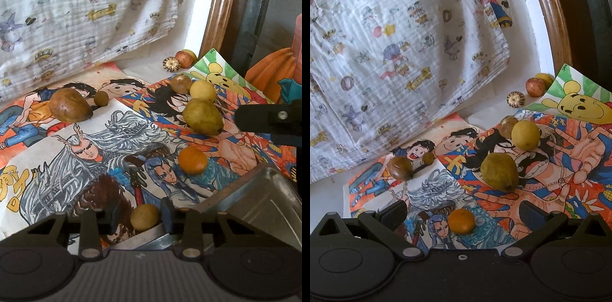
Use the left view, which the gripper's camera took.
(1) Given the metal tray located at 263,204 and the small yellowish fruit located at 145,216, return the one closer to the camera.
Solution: The small yellowish fruit.
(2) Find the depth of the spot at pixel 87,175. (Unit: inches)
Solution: Roughly 7.0 inches.
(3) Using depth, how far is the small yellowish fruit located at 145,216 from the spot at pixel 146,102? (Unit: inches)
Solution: Roughly 8.9 inches.
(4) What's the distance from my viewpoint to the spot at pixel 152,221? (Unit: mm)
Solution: Roughly 143 millimeters.
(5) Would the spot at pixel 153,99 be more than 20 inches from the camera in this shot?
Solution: No.
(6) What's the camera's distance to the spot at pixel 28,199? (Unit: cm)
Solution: Roughly 13.5 centimeters.
